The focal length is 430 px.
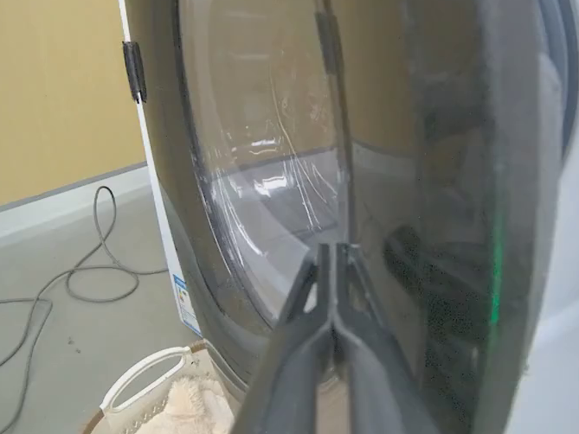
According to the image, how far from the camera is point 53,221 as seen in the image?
1.080 metres

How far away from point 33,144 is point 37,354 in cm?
51.6

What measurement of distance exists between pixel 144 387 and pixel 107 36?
0.867 meters

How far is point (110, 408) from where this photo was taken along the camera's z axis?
48.0 cm

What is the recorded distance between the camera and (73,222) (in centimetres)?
108.0

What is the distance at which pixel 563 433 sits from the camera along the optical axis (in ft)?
0.964

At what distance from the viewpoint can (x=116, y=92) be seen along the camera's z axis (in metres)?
1.112

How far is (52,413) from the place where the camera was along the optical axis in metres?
0.632

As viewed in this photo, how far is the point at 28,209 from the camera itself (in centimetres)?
105.8

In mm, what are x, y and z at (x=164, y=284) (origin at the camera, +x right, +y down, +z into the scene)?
(-253, 138, 879)

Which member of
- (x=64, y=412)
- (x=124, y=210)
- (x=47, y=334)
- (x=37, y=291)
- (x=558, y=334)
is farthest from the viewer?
(x=124, y=210)

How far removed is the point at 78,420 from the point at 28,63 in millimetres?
746

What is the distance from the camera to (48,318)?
799 mm

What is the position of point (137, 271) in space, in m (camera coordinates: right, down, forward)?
(-0.320, 0.116, 0.915)

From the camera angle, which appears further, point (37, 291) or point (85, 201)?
point (85, 201)

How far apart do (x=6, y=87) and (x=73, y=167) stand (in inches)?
9.08

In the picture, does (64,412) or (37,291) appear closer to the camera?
(64,412)

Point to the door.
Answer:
(447, 140)
